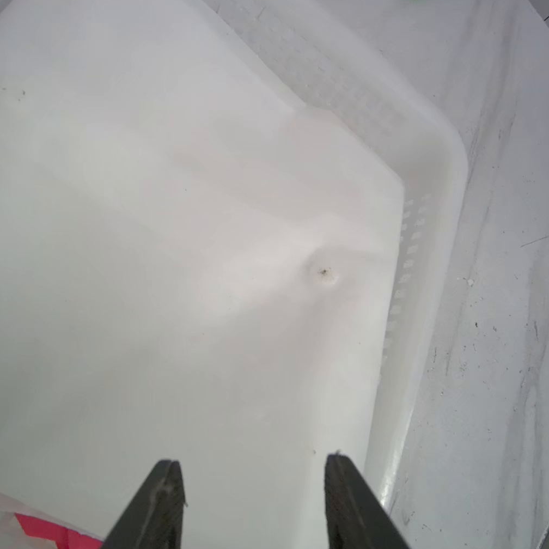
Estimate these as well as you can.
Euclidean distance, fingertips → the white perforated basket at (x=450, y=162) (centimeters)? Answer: 23.2 centimetres
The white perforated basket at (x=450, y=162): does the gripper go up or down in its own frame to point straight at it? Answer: Up
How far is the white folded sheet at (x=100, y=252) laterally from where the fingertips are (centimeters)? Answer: Left 6.7 centimetres
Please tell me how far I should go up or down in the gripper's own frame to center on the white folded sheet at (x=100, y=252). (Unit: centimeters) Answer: Up 1.2 centimetres
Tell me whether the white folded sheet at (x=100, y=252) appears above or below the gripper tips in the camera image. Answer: Above
